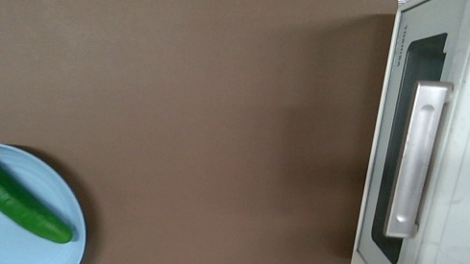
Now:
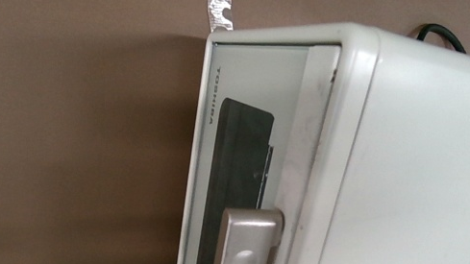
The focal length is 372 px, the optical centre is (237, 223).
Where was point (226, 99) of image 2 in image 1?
[411, 43]
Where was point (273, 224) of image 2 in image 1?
[446, 89]
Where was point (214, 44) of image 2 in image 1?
[402, 12]
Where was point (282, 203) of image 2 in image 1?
[452, 77]
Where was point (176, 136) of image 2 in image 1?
[369, 87]
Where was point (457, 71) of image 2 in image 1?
out of view
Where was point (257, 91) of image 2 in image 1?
[435, 24]
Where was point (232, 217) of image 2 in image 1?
[420, 84]
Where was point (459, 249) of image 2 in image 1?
out of view
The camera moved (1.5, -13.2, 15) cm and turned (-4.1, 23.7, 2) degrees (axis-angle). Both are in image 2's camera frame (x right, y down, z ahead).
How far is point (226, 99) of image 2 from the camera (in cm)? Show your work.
Match in image 1: (411, 43)
Lens distortion: small
Corrected for the turn = (411, 43) rotated by (4.1, -23.7, -2) degrees = (243, 25)
Disparity in y = 25 - 99 = -74 px
Pixels from centre = 25 - 223 = -198 px
Depth = (focal length × move down - pixels from centre × move ahead) / disparity = (372 × (-13.2) - (-198) × 15) / (-74) = (-4910.4 - (-2970)) / (-74) = -1940.4 / (-74) = 26.2 cm
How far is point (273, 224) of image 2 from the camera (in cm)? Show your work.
Match in image 1: (446, 89)
Lens distortion: small
Corrected for the turn = (446, 89) rotated by (4.1, -23.7, -2) degrees = (272, 73)
Disparity in y = 73 - 224 = -151 px
Pixels from centre = 73 - 223 = -150 px
Depth = (focal length × move down - pixels from centre × move ahead) / disparity = (372 × (-13.2) - (-150) × 15) / (-151) = (-4910.4 - (-2250)) / (-151) = -2660.4 / (-151) = 17.6 cm
